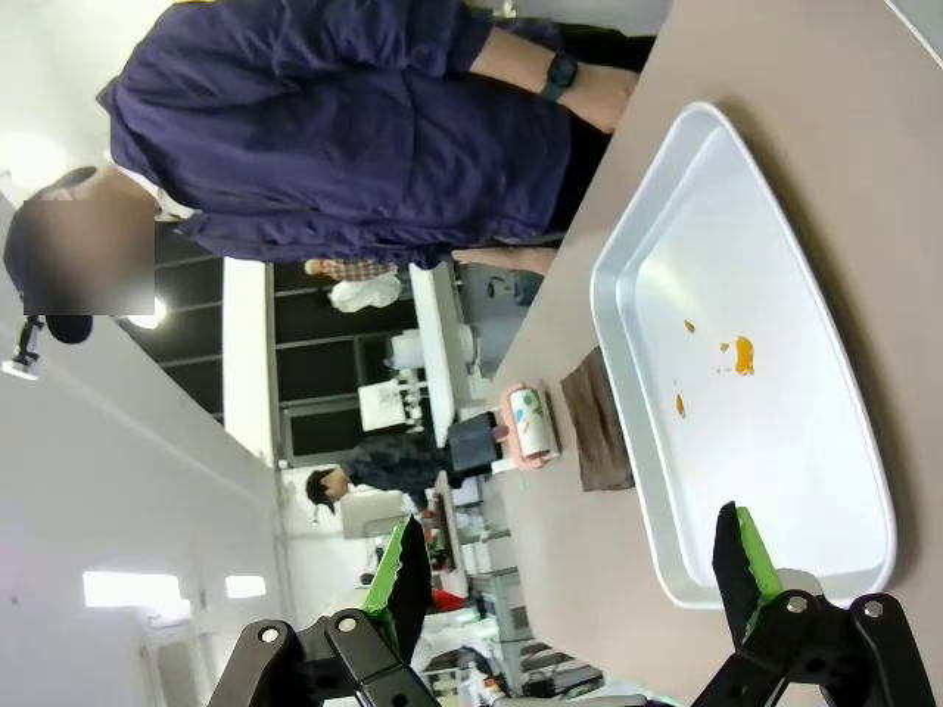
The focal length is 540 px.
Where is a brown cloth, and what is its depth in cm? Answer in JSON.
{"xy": [587, 394], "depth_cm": 65.1}
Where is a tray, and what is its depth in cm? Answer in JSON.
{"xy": [702, 268], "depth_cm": 39.9}
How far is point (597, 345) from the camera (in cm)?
63.1
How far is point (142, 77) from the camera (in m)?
0.482
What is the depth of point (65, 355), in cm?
202.8
